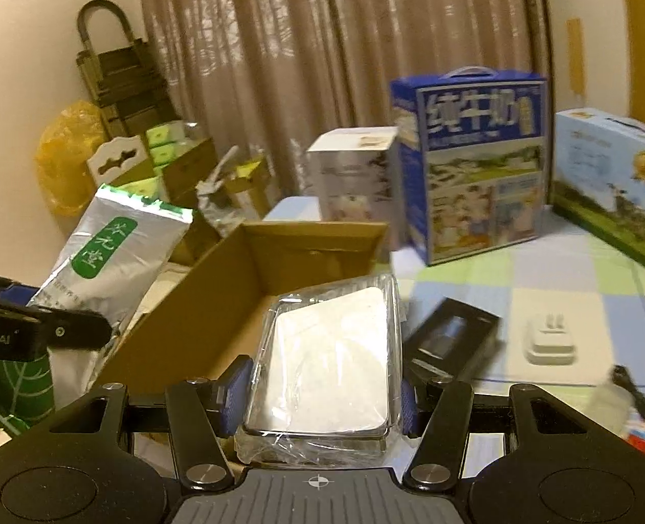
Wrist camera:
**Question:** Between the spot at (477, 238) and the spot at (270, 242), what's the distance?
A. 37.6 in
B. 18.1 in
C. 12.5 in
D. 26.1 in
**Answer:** C. 12.5 in

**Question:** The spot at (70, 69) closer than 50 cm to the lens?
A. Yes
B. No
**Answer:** B. No

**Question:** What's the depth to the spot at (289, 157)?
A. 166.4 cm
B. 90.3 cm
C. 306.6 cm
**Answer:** A. 166.4 cm

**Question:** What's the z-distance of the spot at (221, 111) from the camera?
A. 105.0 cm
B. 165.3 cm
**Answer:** B. 165.3 cm

